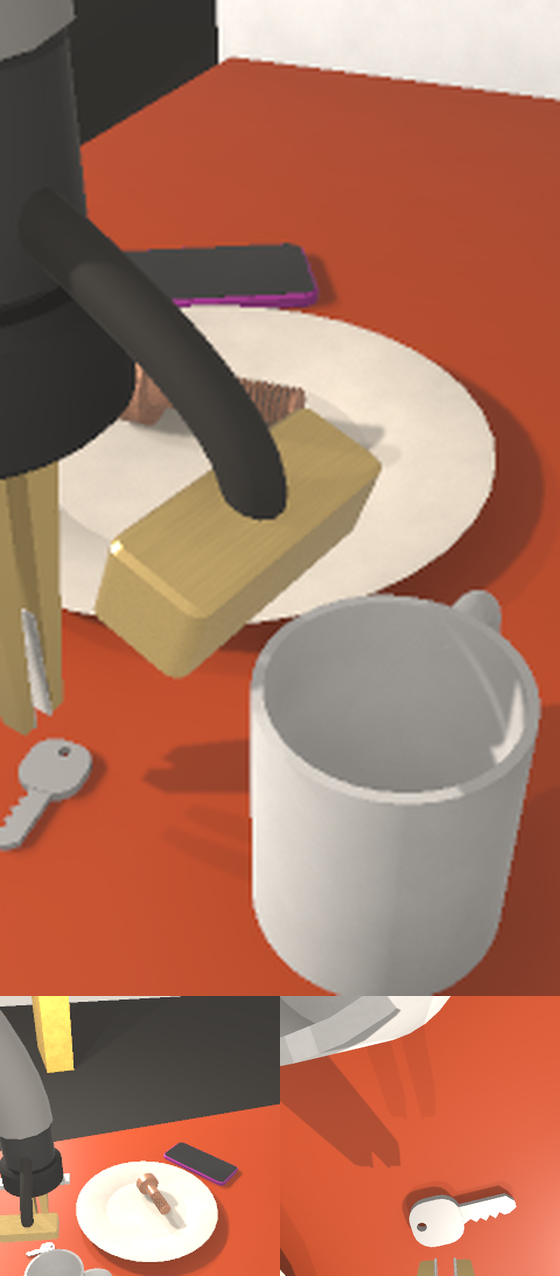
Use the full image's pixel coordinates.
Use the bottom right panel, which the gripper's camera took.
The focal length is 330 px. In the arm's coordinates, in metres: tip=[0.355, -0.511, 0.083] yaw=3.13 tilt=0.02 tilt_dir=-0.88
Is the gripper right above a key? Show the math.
Key: pixel (453, 1216)
Going straight down, the gripper lands at: (444, 1228)
Gap right in the image ≈ 0.004 m
Gap up in the image ≈ 0.005 m
Image right, in the arm's axes = (cos(yaw), sin(yaw)) = (cos(3.13), sin(3.13)) = (-1.000, 0.012)
Image up, in the arm's axes = (-sin(yaw), cos(yaw)) = (-0.012, -1.000)
Move = gap right × image right + gap up × image up = 0.004 × (-1.000, 0.012) + 0.005 × (-0.012, -1.000) = (-0.004, -0.005) m
Target = tip + move = (0.355, -0.511) + (-0.004, -0.005) = (0.351, -0.516) m
Distance to move = √((-0.004)² + (-0.005)²) = 0.006 m
Lined up (within 0.02 m)? 0.006 < 0.02, so yes
